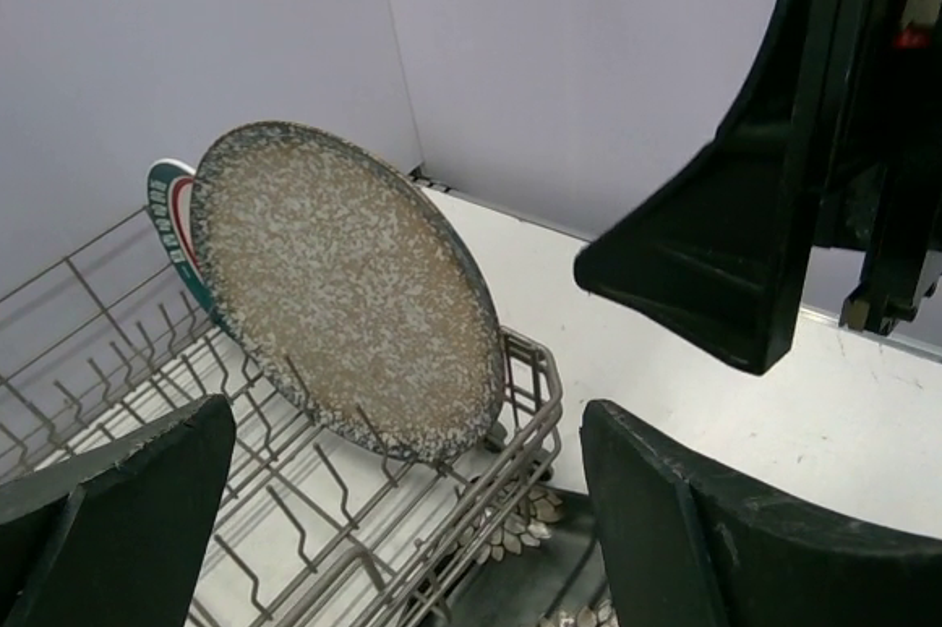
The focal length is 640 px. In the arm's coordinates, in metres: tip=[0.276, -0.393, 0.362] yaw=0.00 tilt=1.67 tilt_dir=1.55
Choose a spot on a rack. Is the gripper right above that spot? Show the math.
Rack: pixel (282, 559)
Where the gripper would land: below the picture
Error right in the picture ~ -0.172 m
Error up in the picture ~ 0.144 m
Picture right, in the arm's axes = (cos(yaw), sin(yaw)) = (cos(0.00), sin(0.00)) = (1.000, 0.000)
Picture up, in the arm's axes = (-sin(yaw), cos(yaw)) = (0.000, 1.000)
Move = error right * picture right + error up * picture up = -0.172 * (1.000, 0.000) + 0.144 * (0.000, 1.000) = (-0.172, 0.144) m
Goal = tip + move = (0.276, -0.393) + (-0.172, 0.144) = (0.104, -0.249) m
Length of the move = sqrt((-0.172)**2 + 0.144**2) = 0.224 m
Lined up (within 0.02 m)? 0.224 >= 0.02, so no
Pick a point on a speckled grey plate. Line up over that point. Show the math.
Speckled grey plate: pixel (344, 284)
Where the gripper would land: below the picture
Error right in the picture ~ -0.081 m
Error up in the picture ~ 0.250 m
Picture right, in the arm's axes = (cos(yaw), sin(yaw)) = (cos(0.00), sin(0.00)) = (1.000, 0.000)
Picture up, in the arm's axes = (-sin(yaw), cos(yaw)) = (0.000, 1.000)
Move = error right * picture right + error up * picture up = -0.081 * (1.000, 0.000) + 0.250 * (0.000, 1.000) = (-0.081, 0.250) m
Goal = tip + move = (0.276, -0.393) + (-0.081, 0.250) = (0.195, -0.143) m
Length of the move = sqrt((-0.081)**2 + 0.250**2) = 0.263 m
Already lined up (within 0.02 m)? 0.263 >= 0.02, so no
